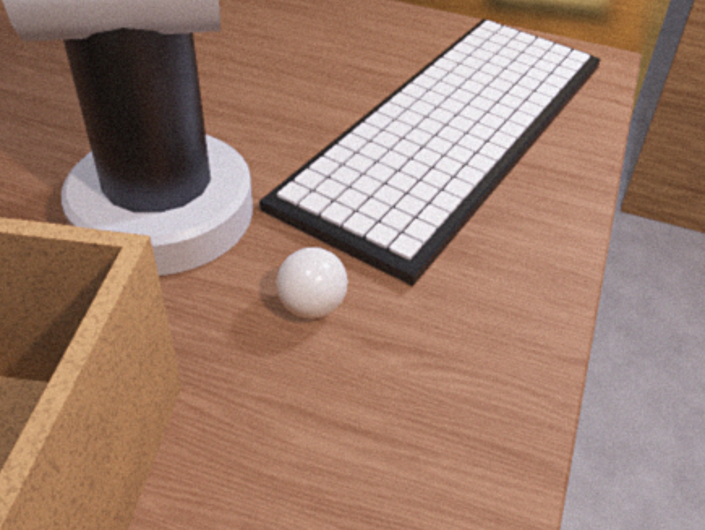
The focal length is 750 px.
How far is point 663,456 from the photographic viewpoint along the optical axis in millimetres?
1190

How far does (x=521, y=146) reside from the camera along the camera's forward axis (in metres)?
0.592

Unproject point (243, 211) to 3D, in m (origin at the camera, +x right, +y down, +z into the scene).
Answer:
(-0.074, -0.037, 0.515)

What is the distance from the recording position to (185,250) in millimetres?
488

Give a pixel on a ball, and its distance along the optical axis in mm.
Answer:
(311, 282), 448 mm

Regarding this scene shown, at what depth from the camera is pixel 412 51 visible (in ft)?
2.369

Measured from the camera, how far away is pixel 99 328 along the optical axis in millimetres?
316

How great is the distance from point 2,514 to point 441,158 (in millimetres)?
404

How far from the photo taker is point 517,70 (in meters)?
0.671

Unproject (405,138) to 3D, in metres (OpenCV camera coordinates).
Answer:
(0.043, -0.102, 0.591)

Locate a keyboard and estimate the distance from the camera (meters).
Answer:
[431,149], 0.582 meters

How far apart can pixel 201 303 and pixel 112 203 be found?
8.9cm

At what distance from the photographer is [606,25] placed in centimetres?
72.9

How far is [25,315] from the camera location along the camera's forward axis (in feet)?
1.301
